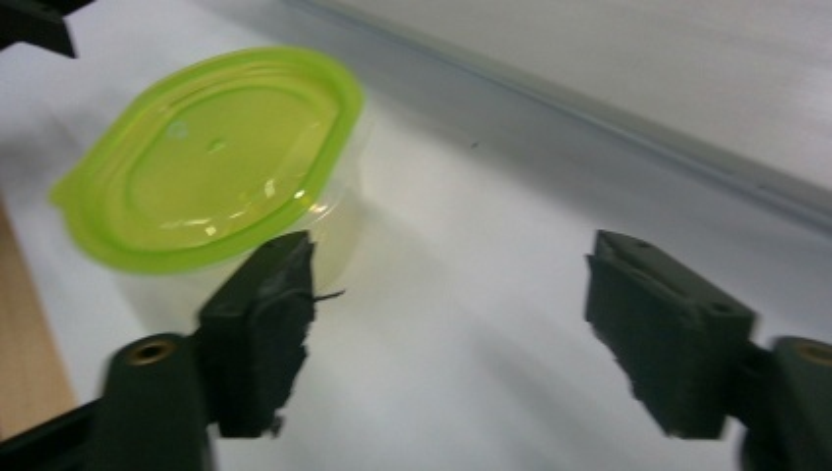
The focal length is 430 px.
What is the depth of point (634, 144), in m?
0.188
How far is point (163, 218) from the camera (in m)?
0.142
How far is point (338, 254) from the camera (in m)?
0.190
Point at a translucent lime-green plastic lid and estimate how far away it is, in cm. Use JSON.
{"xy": [197, 179], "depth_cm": 15.1}
